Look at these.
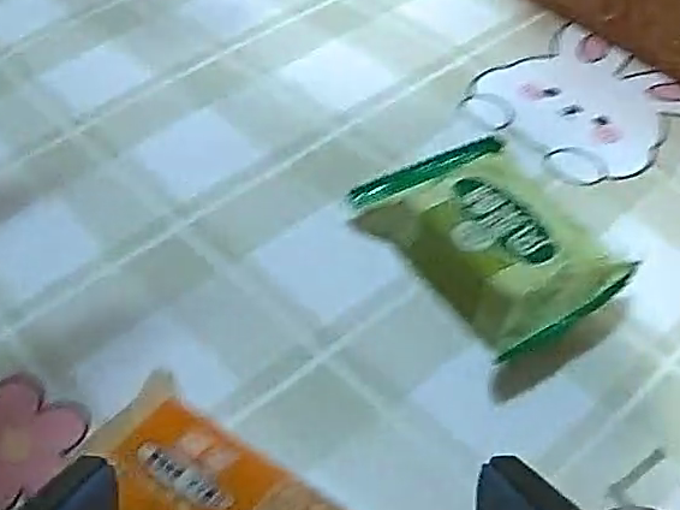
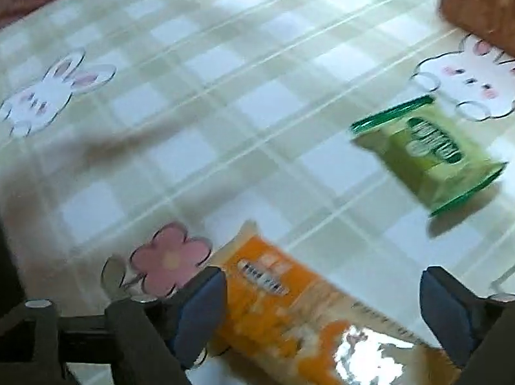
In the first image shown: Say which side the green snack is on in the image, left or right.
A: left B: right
B
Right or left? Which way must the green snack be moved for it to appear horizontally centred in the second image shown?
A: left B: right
A
